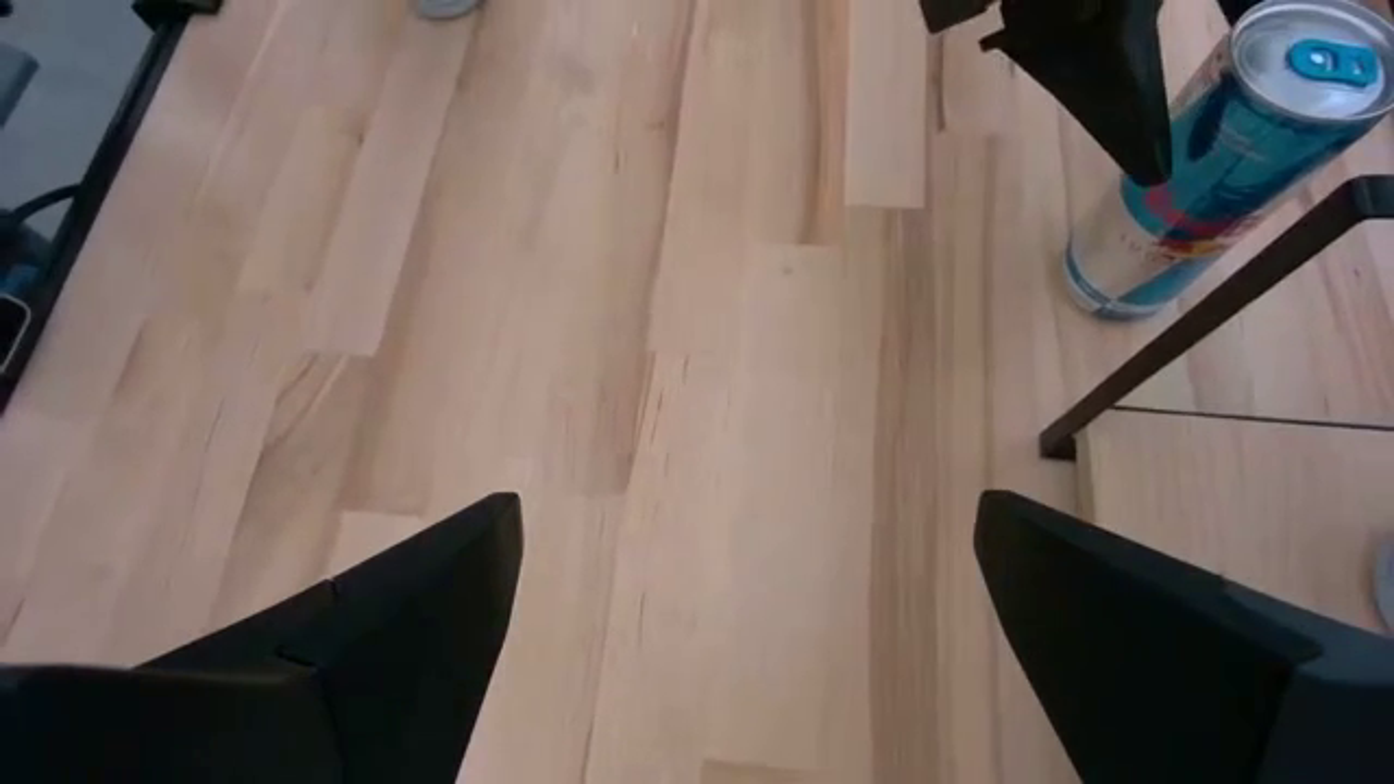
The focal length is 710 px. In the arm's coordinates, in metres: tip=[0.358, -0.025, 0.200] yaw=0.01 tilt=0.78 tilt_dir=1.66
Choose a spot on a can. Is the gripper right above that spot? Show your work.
Can: at (1286, 96)
Spot straight below the gripper: (755, 635)
Gap right in the picture ≈ 0.169 m
Gap up in the picture ≈ 0.145 m
Picture right, in the arm's axes = (cos(yaw), sin(yaw)) = (cos(0.01), sin(0.01)) = (1.000, 0.010)
Picture up, in the arm's axes = (-sin(yaw), cos(yaw)) = (-0.010, 1.000)
Move = gap right · picture right + gap up · picture up = 0.169 · (1.000, 0.010) + 0.145 · (-0.010, 1.000) = (0.168, 0.147) m
Goal = tip + move = (0.358, -0.025) + (0.168, 0.147) = (0.526, 0.122) m
Distance to move = √(0.168² + 0.147²) = 0.223 m
Lined up (within 0.02 m)? 0.223 ≥ 0.02, so no
